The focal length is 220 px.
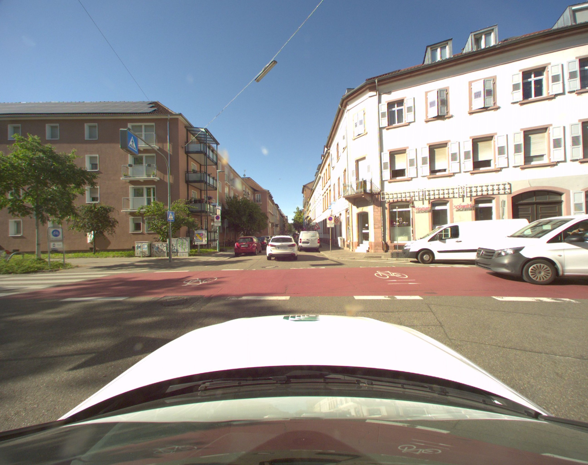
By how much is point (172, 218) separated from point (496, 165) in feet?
65.3

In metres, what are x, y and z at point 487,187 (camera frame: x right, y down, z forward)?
(11.50, -2.64, 13.35)

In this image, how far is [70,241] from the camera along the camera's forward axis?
64.1 ft

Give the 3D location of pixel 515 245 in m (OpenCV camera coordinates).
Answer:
(6.18, 0.40, 6.25)

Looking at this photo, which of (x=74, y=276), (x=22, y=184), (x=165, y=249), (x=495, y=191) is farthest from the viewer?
(x=165, y=249)

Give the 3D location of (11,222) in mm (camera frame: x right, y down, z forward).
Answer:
(-25420, -730, 19547)

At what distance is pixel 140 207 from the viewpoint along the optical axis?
16166 mm

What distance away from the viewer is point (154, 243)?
64.4 feet

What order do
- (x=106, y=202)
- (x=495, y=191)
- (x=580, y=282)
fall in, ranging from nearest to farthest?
(x=580, y=282)
(x=495, y=191)
(x=106, y=202)

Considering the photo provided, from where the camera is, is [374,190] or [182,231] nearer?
[374,190]

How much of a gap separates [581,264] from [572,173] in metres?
10.8

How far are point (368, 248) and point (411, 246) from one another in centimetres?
584

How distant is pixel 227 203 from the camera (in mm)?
28668

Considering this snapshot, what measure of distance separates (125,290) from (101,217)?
50.5 ft

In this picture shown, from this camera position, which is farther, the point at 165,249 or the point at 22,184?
the point at 165,249

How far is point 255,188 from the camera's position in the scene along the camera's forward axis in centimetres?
5640

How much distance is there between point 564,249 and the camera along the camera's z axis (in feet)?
18.9

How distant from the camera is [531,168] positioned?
12.7m

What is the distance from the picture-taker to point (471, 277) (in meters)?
6.68

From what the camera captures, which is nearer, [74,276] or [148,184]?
[74,276]

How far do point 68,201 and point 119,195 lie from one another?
6.88 m

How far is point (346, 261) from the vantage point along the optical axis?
11636 millimetres

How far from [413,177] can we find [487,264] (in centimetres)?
939
